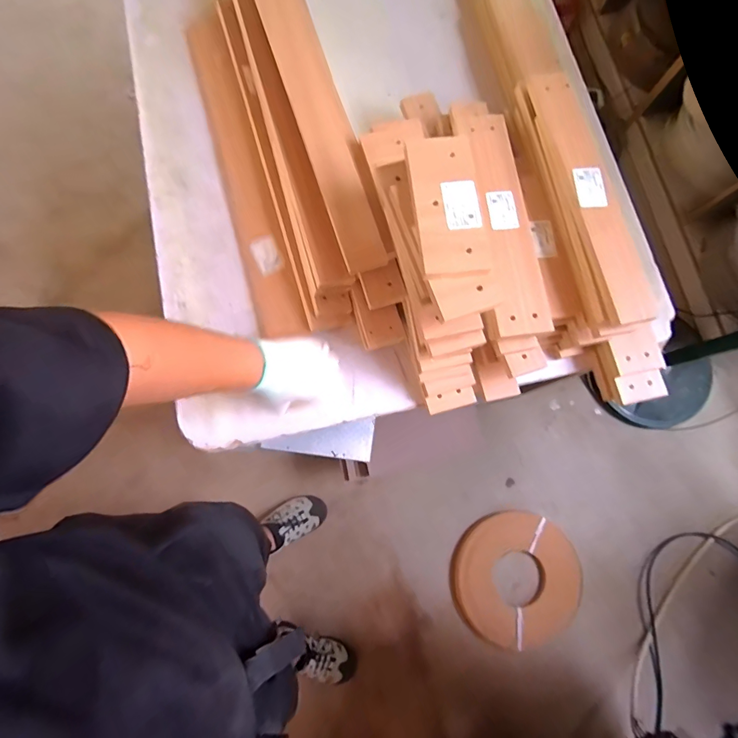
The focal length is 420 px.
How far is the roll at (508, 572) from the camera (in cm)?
131.9
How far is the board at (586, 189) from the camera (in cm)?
59.8
